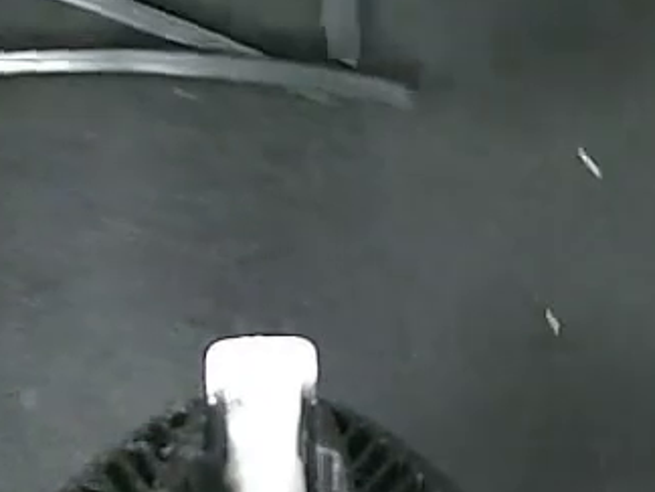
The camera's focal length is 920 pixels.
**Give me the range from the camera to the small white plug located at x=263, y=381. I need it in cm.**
13.2

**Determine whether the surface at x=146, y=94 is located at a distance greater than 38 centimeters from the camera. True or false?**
False.

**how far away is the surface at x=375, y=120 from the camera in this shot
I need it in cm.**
18.1

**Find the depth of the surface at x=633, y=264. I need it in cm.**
19.3

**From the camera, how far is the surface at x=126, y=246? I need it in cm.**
19.8

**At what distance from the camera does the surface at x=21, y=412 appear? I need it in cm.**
22.1

